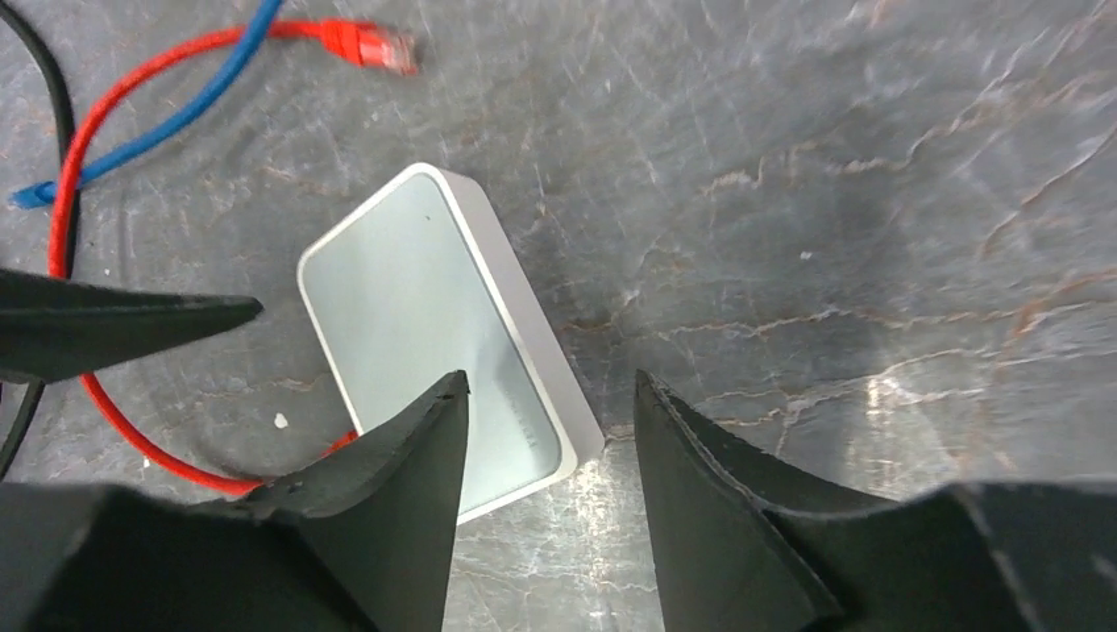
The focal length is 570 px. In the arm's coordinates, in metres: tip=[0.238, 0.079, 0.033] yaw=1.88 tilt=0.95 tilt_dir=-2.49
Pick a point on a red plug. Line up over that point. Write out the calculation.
Red plug: at (366, 45)
Where the gripper would land: (583, 374)
Error right in the image ~ -0.080 m
Error up in the image ~ 0.113 m
Image right, in the arm's axes = (cos(yaw), sin(yaw)) = (cos(1.88), sin(1.88)) = (-0.304, 0.953)
Image up, in the arm's axes = (-sin(yaw), cos(yaw)) = (-0.953, -0.304)
Move = error right * image right + error up * image up = -0.080 * (-0.304, 0.953) + 0.113 * (-0.953, -0.304) = (-0.083, -0.111) m
Target = tip + move = (0.238, 0.079) + (-0.083, -0.111) = (0.155, -0.032) m
Distance to move = sqrt((-0.083)**2 + (-0.111)**2) = 0.139 m
Lined up to begin with (within 0.02 m)? 0.139 >= 0.02, so no
